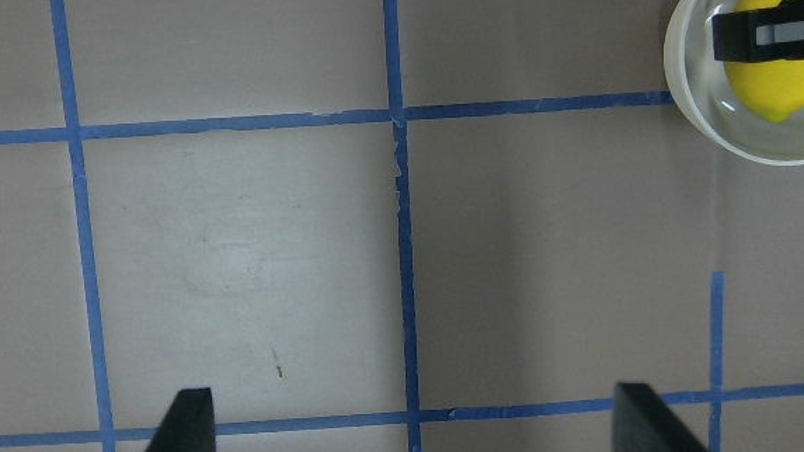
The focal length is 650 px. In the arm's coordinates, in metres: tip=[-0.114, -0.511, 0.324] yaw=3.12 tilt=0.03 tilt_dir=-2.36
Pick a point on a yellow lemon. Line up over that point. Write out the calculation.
Yellow lemon: at (768, 89)
Spot straight below the gripper: (368, 203)
Offset right in the image ≈ 0.263 m
Offset up in the image ≈ 0.078 m
Image right, in the arm's axes = (cos(yaw), sin(yaw)) = (cos(3.12), sin(3.12)) = (-1.000, 0.022)
Image up, in the arm's axes = (-sin(yaw), cos(yaw)) = (-0.022, -1.000)
Move = offset right × image right + offset up × image up = 0.263 × (-1.000, 0.022) + 0.078 × (-0.022, -1.000) = (-0.265, -0.072) m
Target = tip + move = (-0.114, -0.511) + (-0.265, -0.072) = (-0.379, -0.583) m
Length of the move = √((-0.265)² + (-0.072)²) = 0.275 m
Lined up before the move (within 0.02 m)? 0.275 ≥ 0.02, so no
